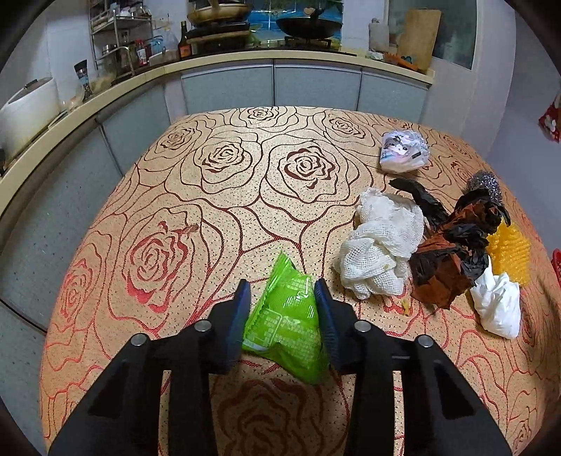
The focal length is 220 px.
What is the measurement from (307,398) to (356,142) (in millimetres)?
290

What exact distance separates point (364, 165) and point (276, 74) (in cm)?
70.1

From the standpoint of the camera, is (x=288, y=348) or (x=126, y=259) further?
(x=126, y=259)

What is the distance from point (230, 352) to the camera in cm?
7.0

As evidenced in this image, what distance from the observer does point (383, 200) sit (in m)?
0.152

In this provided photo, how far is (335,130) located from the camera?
287mm

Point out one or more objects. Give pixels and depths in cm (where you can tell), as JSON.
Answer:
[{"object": "clear printed packet", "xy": [403, 153]}, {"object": "green snack wrapper", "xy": [288, 319], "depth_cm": 10.3}, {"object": "kitchen counter", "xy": [87, 105]}, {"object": "rose-patterned table", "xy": [224, 196], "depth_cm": 19.1}, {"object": "white tissue", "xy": [498, 305]}, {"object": "black-and-brown crumpled bag", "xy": [452, 253], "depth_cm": 9.6}]

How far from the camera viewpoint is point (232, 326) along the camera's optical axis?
0.083 metres

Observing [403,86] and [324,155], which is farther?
[403,86]

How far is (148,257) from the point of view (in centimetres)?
14.7

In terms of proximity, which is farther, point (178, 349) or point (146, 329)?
point (146, 329)

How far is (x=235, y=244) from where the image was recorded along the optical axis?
157 millimetres

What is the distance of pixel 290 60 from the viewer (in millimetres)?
630

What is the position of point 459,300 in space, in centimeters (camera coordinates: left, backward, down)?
(-14.0, -12.0, 5.2)

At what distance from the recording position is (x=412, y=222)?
133 millimetres

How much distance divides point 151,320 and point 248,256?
0.268 ft

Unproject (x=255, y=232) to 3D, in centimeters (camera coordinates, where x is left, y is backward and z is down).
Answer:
(1.9, -16.4, 0.0)

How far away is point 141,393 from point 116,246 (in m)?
0.158
